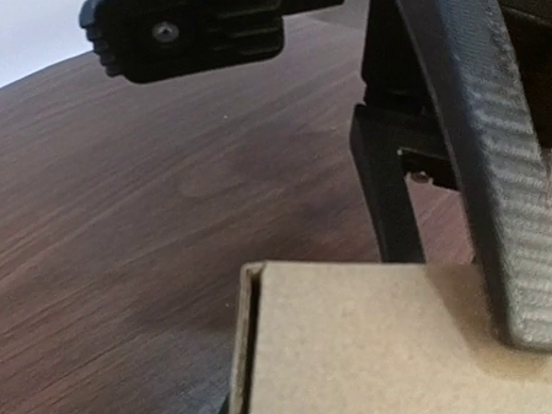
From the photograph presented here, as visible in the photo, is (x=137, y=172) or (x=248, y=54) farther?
(x=137, y=172)

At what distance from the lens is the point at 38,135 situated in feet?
0.823

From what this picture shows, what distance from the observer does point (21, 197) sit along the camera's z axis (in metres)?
0.207

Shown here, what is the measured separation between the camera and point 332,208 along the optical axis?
21.8cm

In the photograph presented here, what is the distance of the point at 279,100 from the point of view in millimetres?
301

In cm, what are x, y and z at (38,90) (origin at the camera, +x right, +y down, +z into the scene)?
(-19.9, -9.7, 29.9)

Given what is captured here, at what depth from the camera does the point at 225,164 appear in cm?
24.0

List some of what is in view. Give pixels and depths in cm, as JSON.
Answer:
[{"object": "cardboard", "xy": [434, 387], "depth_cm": 5.5}]

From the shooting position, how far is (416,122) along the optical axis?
116 mm

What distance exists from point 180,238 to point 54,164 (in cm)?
10.5

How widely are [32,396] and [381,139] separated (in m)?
0.156

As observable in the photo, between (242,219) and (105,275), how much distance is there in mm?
73

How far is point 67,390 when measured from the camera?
0.134 meters

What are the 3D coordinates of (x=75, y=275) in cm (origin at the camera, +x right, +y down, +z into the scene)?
(-9.2, 3.2, 17.3)

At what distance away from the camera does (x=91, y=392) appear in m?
0.135

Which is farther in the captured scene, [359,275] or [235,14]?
[235,14]

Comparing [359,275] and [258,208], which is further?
[258,208]

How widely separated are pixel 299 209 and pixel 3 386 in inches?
6.47
